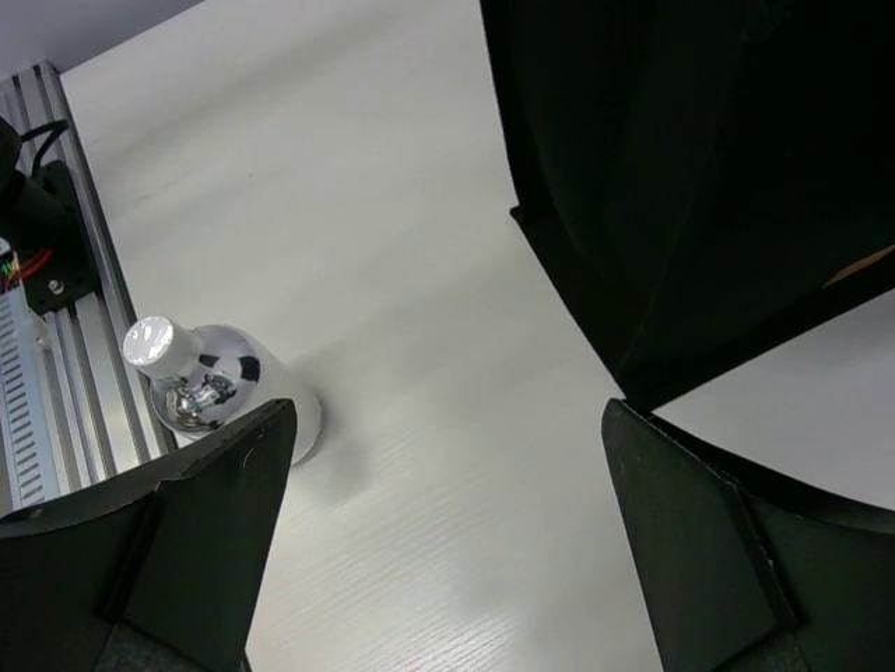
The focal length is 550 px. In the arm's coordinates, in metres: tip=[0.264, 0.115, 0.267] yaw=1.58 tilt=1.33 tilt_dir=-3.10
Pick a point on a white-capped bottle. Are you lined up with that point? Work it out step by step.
White-capped bottle: at (213, 374)
Spot straight below the gripper: (503, 534)
Offset right in the image ~ -0.157 m
Offset up in the image ~ 0.076 m
Image right, in the arm's axes = (cos(yaw), sin(yaw)) = (cos(1.58), sin(1.58)) = (-0.009, 1.000)
Image up, in the arm's axes = (-sin(yaw), cos(yaw)) = (-1.000, -0.009)
Move = offset right * image right + offset up * image up = -0.157 * (-0.009, 1.000) + 0.076 * (-1.000, -0.009) = (-0.075, -0.158) m
New position = tip + move = (0.264, 0.115) + (-0.075, -0.158) = (0.189, -0.043) m
Distance to move = sqrt((-0.075)**2 + (-0.158)**2) = 0.175 m
Lined up (within 0.02 m)? 0.175 >= 0.02, so no
